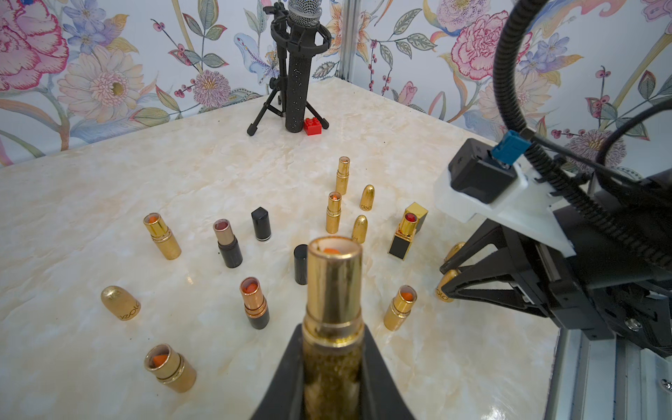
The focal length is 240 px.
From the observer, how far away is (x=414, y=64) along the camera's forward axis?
27.02 inches

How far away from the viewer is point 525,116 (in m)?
0.56

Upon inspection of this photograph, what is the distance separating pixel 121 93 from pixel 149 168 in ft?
0.63

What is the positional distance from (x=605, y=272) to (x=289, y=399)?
19.8cm

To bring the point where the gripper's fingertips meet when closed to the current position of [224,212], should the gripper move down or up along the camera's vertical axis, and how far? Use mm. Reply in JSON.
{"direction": "up", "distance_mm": 39}

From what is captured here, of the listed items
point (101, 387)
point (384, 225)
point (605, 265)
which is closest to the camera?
point (605, 265)

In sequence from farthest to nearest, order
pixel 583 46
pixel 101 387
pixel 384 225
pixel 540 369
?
pixel 583 46 > pixel 384 225 > pixel 540 369 > pixel 101 387

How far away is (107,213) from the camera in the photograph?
0.33m

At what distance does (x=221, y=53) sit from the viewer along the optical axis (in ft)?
1.82

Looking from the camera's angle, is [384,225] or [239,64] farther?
[239,64]

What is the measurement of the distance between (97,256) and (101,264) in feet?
0.04

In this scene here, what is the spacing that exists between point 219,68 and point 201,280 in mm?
505

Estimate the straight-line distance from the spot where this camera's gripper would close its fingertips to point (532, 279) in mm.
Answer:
157

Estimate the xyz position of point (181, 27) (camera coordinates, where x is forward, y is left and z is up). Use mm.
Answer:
(480, 308, 338)

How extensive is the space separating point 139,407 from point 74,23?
53.7 centimetres

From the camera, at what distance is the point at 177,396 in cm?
19.7

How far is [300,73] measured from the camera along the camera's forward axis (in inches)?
16.59

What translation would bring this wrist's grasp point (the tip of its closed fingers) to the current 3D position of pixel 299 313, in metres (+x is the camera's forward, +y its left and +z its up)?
(0.156, 0.035, -0.059)

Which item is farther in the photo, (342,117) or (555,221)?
(342,117)

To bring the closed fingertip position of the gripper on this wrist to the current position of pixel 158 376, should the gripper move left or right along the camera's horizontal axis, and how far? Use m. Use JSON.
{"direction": "left", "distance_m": 0.126}

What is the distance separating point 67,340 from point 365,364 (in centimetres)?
30.5

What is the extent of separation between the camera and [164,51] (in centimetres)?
47.9

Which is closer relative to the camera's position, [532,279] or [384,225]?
[532,279]

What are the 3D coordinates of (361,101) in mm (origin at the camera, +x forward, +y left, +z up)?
(663, -81, 270)

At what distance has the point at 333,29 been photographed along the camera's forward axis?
2.441ft

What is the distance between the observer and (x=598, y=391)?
22.4 cm

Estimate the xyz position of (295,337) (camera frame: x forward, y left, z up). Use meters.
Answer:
(0.084, 0.013, -0.044)
